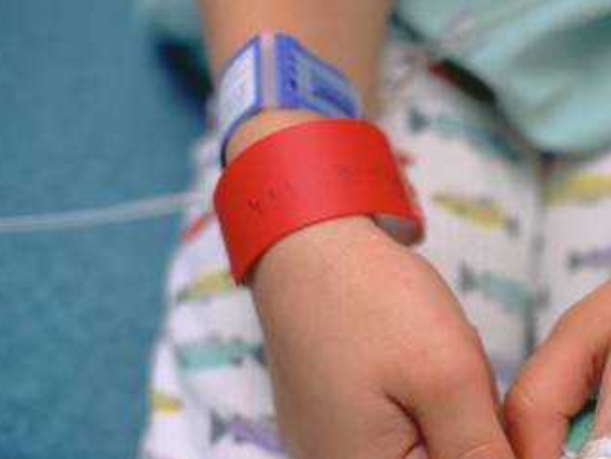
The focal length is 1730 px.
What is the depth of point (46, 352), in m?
0.544
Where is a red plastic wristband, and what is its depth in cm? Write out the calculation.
Location: (312, 186)
Endpoints: (216, 207), (400, 167)
Size in the image = √((400 - 216)² + (207 - 167)²) = 188 px
True size ≈ 4.9 cm
Depth = focal length · true size / size in the image = 1730 · 4.9 / 188 = 45.1 cm
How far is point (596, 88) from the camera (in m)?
0.534
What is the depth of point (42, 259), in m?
0.559
